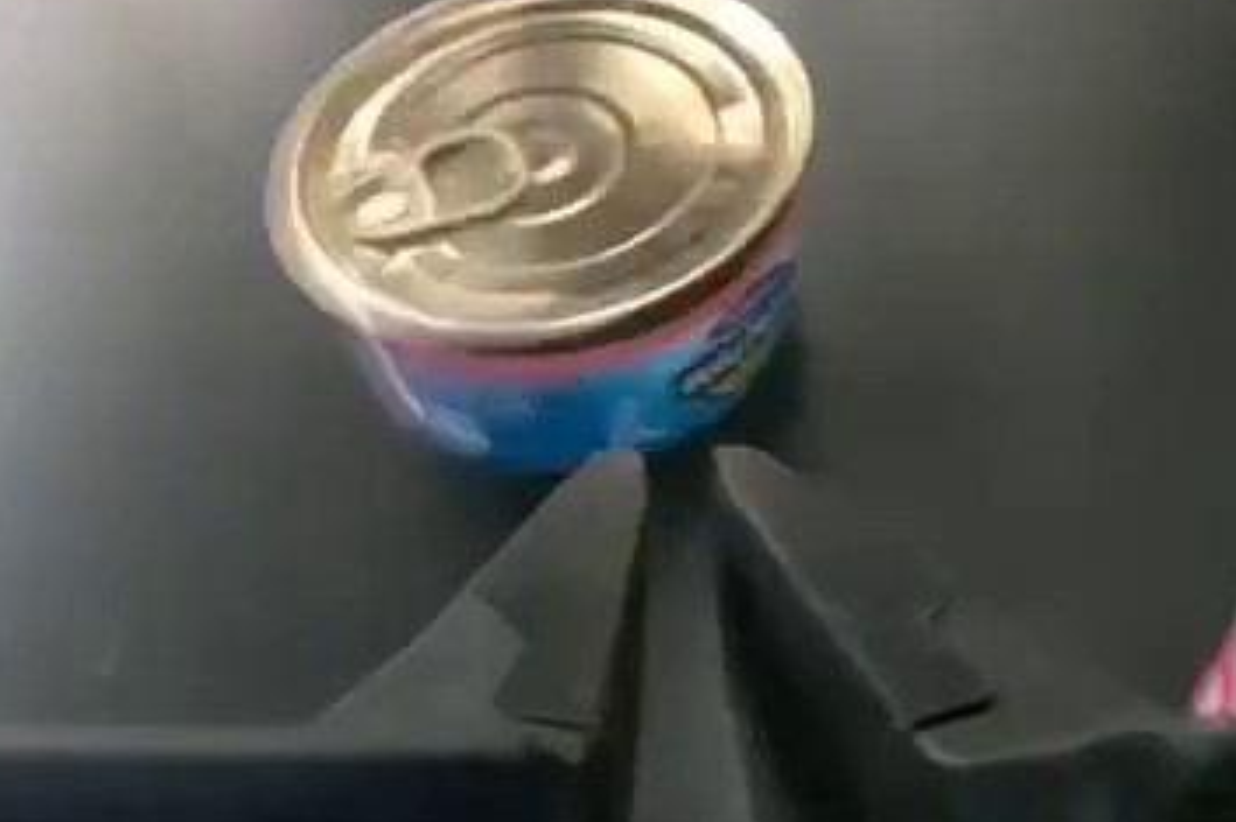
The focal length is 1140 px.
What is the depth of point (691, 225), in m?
0.160
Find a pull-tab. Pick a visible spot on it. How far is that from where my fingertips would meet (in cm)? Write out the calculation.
Where the fingertips would meet: at (691, 506), depth ≈ 11.0 cm
Pull-tab: at (404, 215), depth ≈ 16.8 cm
Forward = object depth − fingertip depth = 16.8 − 11.0 = 5.8 cm
Right of the fingertips ≈ -3.7 cm
Down from the fingertips ≈ -3.3 cm
Distance = √(forward² + right² + down²) = √(5.8² + (-3.7)² + (-3.3)²) = 7.6 cm
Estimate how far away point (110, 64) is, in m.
0.298
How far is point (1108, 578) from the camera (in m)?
0.168
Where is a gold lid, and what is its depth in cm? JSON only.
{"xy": [544, 152], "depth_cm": 17.2}
